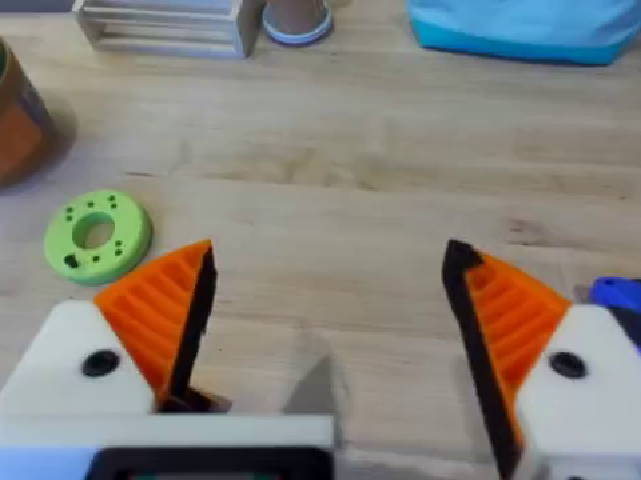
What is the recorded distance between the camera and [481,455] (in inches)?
14.13

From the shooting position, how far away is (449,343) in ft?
1.296

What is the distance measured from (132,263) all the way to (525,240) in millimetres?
347

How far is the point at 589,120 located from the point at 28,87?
0.541 m

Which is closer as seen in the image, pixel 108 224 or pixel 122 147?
pixel 108 224

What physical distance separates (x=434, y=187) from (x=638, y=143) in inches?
8.12

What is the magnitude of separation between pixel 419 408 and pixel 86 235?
1.081 ft

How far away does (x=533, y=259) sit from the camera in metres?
0.423

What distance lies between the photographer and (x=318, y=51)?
0.548 m

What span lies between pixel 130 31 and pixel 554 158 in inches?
18.87

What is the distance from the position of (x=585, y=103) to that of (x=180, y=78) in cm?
42.9

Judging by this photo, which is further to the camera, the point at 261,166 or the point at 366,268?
the point at 261,166

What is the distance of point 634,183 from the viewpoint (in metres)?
0.451

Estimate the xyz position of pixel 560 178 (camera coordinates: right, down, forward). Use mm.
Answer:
(226, -59, 458)

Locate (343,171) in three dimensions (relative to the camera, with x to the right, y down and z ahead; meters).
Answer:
(0.023, -0.067, 0.473)

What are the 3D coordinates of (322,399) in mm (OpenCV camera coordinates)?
(2, 124, 381)

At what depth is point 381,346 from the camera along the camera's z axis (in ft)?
1.302

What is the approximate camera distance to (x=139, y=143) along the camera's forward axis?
0.500 metres

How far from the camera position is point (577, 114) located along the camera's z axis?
490mm

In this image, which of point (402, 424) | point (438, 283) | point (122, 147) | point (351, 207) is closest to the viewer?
point (402, 424)

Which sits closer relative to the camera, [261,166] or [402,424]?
[402,424]

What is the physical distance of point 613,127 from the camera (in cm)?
48.1

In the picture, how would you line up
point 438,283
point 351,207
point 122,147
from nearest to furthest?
point 438,283 → point 351,207 → point 122,147
